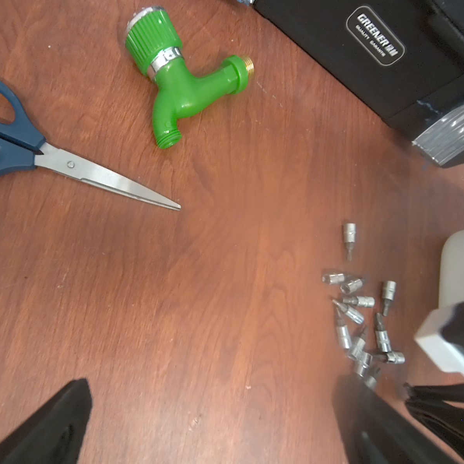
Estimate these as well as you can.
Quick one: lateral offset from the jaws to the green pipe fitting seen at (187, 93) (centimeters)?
The TCP must translate sideways to align with the green pipe fitting seen at (187, 93), by 2.0 centimetres to the left.
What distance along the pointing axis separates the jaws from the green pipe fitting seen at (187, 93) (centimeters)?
The remaining forward travel before the fingers are even with the green pipe fitting seen at (187, 93) is 15.9 centimetres.
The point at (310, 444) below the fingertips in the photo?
Yes.
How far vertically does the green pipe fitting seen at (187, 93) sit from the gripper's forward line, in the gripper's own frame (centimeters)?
In the gripper frame, the vertical correction needed to align with the green pipe fitting seen at (187, 93) is 9.0 centimetres up.
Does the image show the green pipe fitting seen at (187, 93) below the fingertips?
No.
